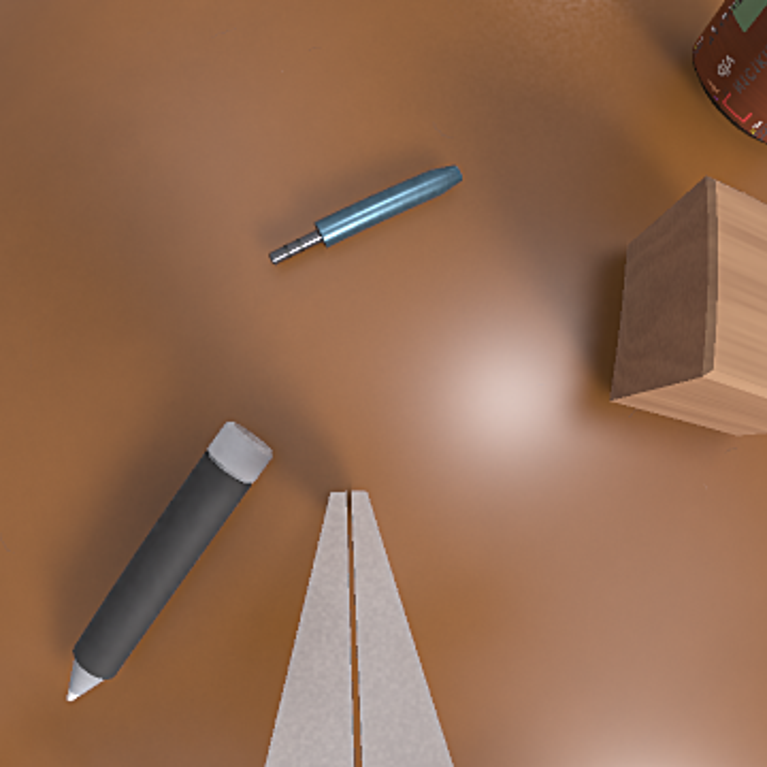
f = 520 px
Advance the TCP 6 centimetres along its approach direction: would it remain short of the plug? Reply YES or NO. NO
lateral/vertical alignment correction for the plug Right: 0.7 centimetres, up: 6.3 centimetres
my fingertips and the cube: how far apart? About 9.3 centimetres
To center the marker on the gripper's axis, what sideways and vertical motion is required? Left: 4.2 centimetres, down: 0.6 centimetres
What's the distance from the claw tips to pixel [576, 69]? About 15.1 centimetres
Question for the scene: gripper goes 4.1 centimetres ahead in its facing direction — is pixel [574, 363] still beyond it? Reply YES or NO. NO
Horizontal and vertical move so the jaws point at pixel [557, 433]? Right: 5.2 centimetres, up: 1.3 centimetres
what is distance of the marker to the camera About 10.9 centimetres
